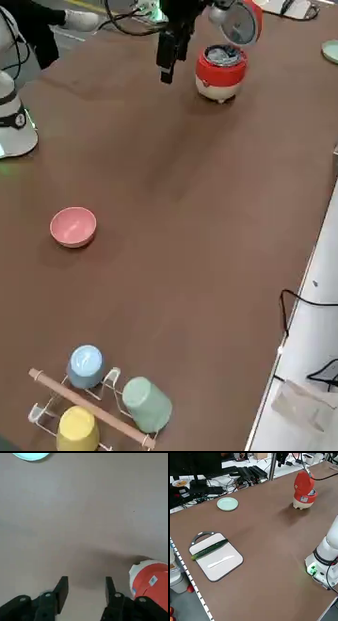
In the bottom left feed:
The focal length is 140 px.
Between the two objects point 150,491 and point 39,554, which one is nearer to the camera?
point 150,491

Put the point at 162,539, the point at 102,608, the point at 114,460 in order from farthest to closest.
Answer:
the point at 102,608 → the point at 162,539 → the point at 114,460

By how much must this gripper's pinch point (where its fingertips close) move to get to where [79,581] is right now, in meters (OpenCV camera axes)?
(-0.019, 0.126, 0.384)

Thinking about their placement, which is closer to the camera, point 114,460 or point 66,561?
point 114,460

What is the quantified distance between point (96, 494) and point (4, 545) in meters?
0.39

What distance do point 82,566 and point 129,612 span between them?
43.8cm

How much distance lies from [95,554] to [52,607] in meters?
0.43

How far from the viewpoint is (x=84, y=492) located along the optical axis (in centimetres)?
47.8

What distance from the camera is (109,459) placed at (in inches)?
17.88

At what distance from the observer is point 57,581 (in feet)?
1.78

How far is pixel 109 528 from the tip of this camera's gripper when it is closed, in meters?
0.36

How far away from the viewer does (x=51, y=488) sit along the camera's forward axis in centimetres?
48.3

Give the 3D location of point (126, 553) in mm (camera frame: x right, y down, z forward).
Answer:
(164, 64, 509)

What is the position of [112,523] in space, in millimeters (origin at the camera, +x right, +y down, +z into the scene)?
(106, -48, 492)

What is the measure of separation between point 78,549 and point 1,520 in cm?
30.0

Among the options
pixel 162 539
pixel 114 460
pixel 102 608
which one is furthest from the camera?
pixel 102 608

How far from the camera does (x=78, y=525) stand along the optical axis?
50.0 cm

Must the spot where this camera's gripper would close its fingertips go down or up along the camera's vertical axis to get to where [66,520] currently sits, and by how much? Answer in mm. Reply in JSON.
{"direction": "up", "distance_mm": 112}

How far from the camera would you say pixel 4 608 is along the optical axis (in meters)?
0.10

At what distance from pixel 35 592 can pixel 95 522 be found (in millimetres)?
367

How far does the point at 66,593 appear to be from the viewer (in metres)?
0.15

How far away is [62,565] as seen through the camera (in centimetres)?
53.0

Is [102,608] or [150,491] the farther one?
[102,608]

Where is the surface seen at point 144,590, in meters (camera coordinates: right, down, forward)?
(0.170, 0.151, 0.369)

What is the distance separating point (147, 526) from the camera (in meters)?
0.49

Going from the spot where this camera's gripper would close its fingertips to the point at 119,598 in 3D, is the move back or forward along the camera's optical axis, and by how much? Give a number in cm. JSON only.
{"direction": "back", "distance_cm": 5.5}

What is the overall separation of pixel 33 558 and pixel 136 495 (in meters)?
0.45
